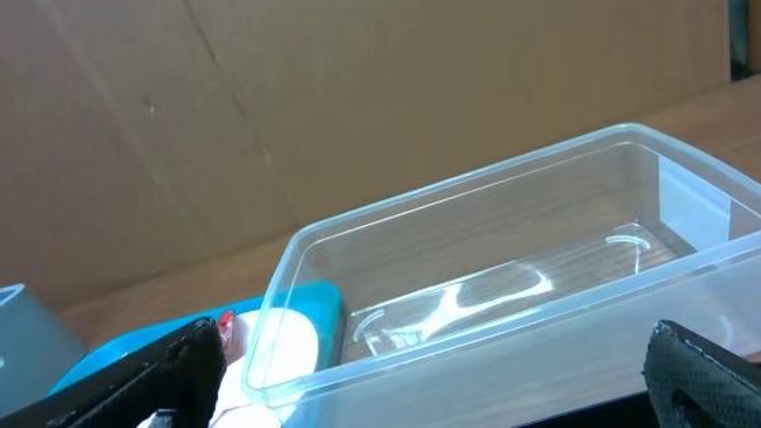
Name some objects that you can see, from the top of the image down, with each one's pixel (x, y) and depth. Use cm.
blue plastic tray: [319, 301]; 37.1 cm
white round object: [288, 342]; 30.0 cm

